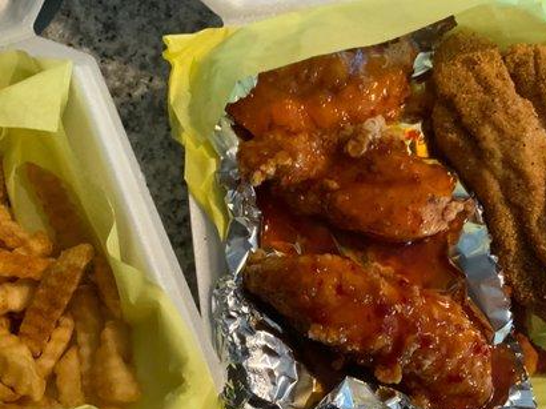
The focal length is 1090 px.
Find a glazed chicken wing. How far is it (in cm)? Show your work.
Pixel: (382, 327)
Endpoints: (252, 260), (492, 385)
Apparent size = √((492 − 252)² + (385 − 260)²) = 271 px
True size ≈ 11.4 cm
Distance from the camera = focal length × true size ÷ apparent size = 1090 × 11.4 ÷ 271 = 45.9 cm
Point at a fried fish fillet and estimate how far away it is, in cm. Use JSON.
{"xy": [521, 191], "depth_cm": 47.3}
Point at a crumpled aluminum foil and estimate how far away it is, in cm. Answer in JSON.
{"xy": [288, 388], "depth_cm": 46.6}
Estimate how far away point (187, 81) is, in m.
0.48
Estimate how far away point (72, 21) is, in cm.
49.4
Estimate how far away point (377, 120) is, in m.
0.48
